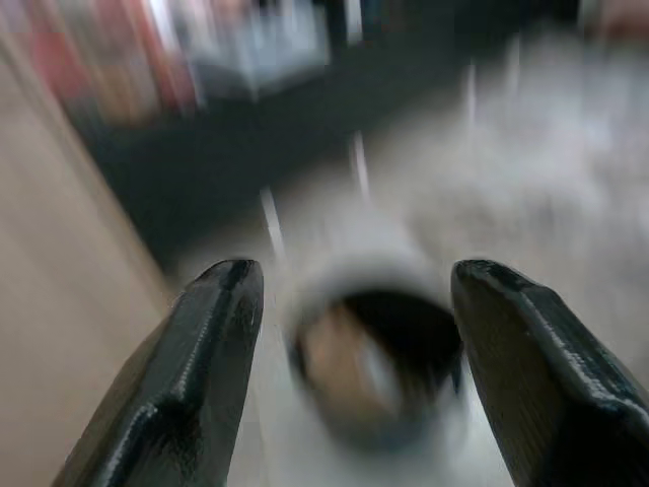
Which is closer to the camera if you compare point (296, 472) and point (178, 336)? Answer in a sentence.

Of point (296, 472) and point (178, 336), the camera is closer to point (178, 336).

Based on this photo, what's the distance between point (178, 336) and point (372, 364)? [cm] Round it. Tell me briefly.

The distance from point (178, 336) to point (372, 364) is 80 cm.

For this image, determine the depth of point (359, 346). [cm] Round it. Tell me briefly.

The photo places point (359, 346) at a depth of 82 cm.

